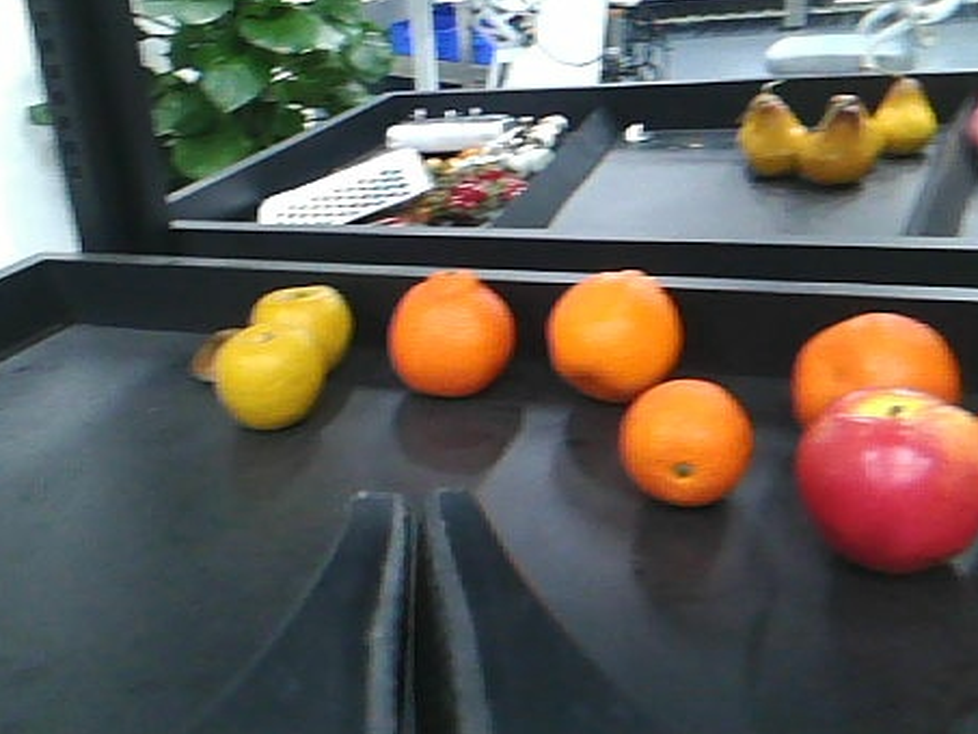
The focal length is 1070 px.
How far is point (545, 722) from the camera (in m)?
0.074
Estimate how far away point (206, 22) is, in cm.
238.1
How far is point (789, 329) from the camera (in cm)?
78.7
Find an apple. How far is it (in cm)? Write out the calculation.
Position in the image: (897, 469)
Edges: (867, 391), (932, 565)
Apparent size = √((932 - 867)² + (565 - 391)²) = 186 px
Real size ≈ 9.3 cm
Depth = focal length × real size / apparent size = 1070 × 9.3 / 186 = 53.5 cm
